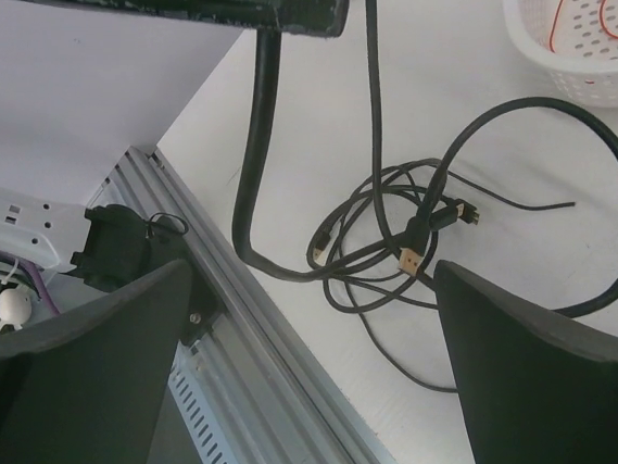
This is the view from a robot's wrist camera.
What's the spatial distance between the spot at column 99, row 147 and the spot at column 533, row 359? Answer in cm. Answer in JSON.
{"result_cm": 76.1}

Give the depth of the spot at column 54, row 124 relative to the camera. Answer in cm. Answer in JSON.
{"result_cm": 65.3}

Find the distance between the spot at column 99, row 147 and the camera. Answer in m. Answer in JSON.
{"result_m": 0.711}

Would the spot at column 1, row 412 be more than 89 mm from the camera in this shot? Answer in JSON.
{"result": false}

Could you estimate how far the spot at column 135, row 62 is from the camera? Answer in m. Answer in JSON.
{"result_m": 0.666}

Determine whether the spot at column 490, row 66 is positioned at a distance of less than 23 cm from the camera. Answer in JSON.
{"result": false}

